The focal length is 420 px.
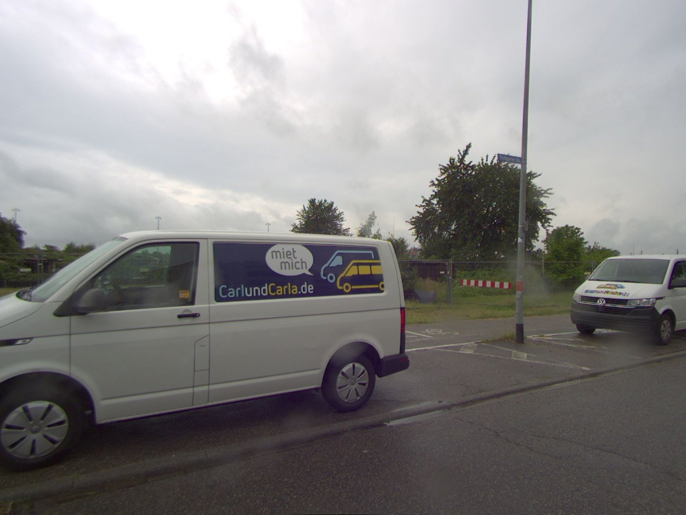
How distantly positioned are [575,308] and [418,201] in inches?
1343

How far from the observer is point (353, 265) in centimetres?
495

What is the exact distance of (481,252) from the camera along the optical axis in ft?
119

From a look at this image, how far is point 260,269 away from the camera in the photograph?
14.2 ft

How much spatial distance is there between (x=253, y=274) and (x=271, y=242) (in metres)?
0.39

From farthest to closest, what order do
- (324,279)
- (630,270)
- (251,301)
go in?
(630,270) → (324,279) → (251,301)

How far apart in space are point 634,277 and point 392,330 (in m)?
7.46

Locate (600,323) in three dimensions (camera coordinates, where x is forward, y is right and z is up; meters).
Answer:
(9.68, 5.87, -1.44)

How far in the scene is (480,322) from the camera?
1129 cm

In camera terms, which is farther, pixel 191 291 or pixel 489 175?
pixel 489 175

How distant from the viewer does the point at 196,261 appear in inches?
158

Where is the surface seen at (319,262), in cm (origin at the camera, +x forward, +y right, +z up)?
(468, -26, -6)

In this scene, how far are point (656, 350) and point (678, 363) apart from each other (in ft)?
3.70

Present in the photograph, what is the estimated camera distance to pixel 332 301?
185 inches

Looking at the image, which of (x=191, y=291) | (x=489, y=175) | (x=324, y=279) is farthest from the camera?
(x=489, y=175)

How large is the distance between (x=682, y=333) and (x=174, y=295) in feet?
38.7

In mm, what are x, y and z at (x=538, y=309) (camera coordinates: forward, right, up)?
(14812, 6837, -1754)

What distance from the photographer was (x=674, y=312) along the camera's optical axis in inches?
381

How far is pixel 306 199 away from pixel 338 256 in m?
73.1

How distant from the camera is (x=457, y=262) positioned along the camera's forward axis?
36.6 m

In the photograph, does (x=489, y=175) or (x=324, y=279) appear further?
(x=489, y=175)

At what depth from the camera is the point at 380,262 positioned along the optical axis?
5.18m

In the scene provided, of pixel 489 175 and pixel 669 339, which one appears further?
pixel 489 175
